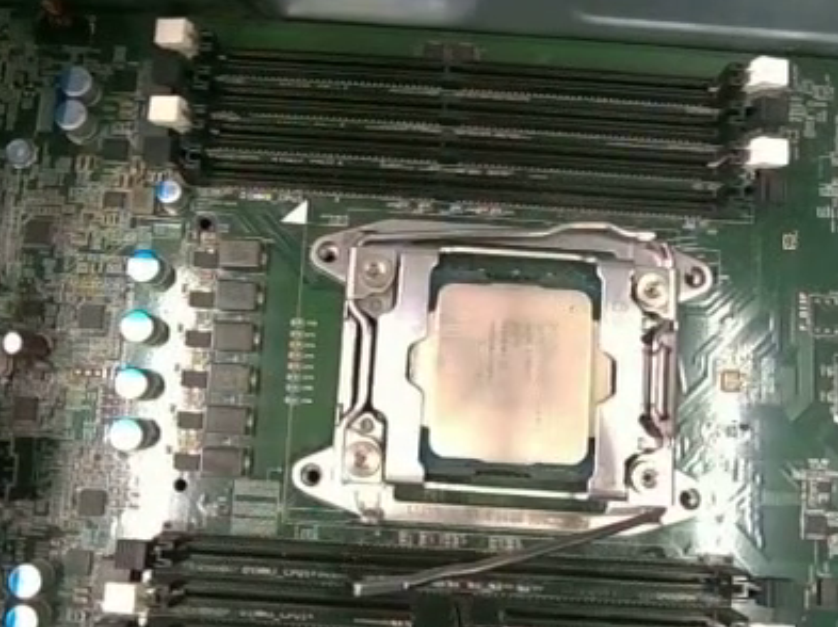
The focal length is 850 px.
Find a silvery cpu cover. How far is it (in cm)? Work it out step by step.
Location: (391, 348)
Edges: (342, 368), (674, 381)
Size in the image = √((674 - 342)² + (381 - 368)²) = 332 px
Real size ≈ 8.2 cm
Depth = focal length · real size / size in the image = 850 · 8.2 / 332 = 21.0 cm
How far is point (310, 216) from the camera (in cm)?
21.7
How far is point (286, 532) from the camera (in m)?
0.207
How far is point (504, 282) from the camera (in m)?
0.211
